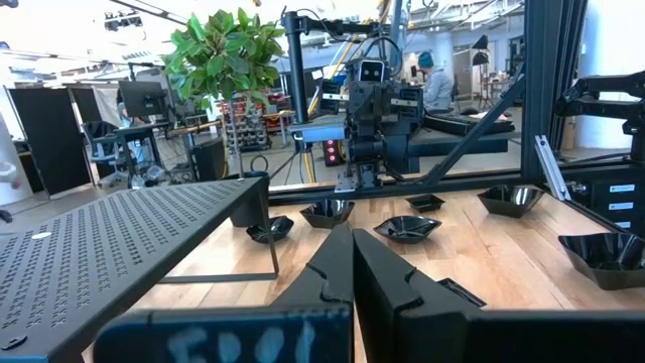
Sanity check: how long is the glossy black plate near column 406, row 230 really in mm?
Lengthwise, the glossy black plate near column 406, row 230 comes in at around 112mm.

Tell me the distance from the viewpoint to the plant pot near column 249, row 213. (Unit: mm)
The picture puts the plant pot near column 249, row 213 at a depth of 719mm.

